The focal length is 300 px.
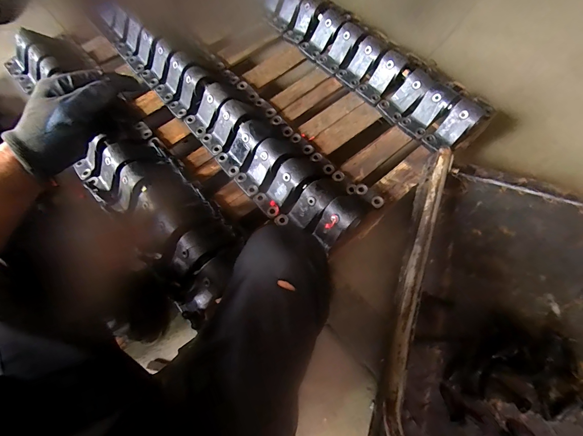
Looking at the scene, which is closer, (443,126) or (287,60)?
(443,126)

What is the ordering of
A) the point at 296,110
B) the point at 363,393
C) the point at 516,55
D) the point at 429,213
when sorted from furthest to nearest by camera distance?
the point at 516,55 > the point at 296,110 > the point at 363,393 > the point at 429,213

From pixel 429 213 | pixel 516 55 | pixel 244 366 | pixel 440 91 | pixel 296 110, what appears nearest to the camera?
pixel 244 366

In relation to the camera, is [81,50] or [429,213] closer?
[429,213]

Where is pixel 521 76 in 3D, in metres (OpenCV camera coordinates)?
(0.843, -0.520, 1.115)

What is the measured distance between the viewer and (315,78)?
0.959 metres

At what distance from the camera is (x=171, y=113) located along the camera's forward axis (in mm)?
938

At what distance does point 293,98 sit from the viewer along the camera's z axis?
93.4 cm

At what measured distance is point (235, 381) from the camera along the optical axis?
38.4cm

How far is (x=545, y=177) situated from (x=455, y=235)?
1.693 feet

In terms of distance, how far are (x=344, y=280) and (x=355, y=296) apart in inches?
1.98

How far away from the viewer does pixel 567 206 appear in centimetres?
70.5

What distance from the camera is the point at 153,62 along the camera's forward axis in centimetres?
96.8

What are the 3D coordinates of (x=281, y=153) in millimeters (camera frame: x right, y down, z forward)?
(-25, -160, 754)

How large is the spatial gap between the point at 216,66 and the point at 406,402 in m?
1.077

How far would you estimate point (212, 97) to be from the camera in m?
0.832

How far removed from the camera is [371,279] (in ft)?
2.733

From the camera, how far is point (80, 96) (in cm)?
33.7

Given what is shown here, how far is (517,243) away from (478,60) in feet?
2.706

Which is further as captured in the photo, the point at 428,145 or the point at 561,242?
the point at 428,145

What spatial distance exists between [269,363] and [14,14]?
5.887 feet

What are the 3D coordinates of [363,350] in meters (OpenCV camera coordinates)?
(0.179, 0.332, 0.761)

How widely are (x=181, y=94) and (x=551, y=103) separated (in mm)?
1244
